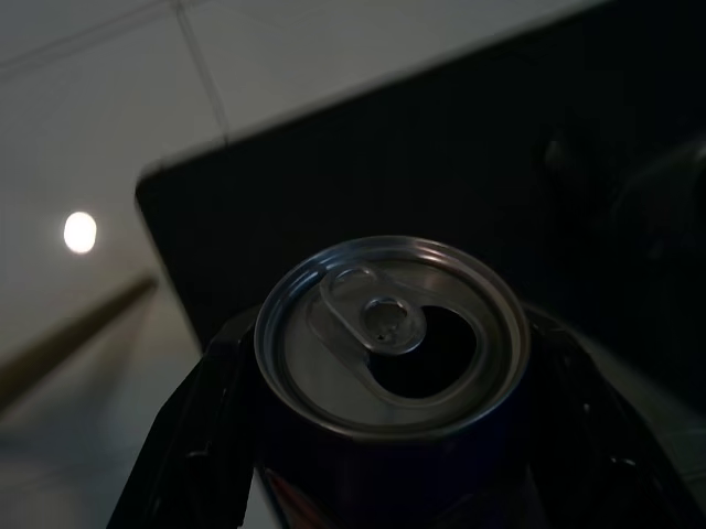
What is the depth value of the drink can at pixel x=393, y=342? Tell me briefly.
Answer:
Close to 75 millimeters.
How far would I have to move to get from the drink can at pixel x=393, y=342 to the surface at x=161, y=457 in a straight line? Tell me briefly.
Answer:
Best guess: 39 millimeters.
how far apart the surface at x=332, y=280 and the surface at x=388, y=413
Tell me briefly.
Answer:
Looks like 27 millimeters.
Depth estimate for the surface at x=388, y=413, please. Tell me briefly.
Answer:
Roughly 69 millimeters from the viewpoint.
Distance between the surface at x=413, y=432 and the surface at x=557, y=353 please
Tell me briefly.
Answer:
Just about 28 millimeters.
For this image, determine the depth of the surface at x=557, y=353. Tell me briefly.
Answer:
Close to 73 millimeters.
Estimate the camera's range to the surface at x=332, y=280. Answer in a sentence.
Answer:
It's 84 millimeters away.
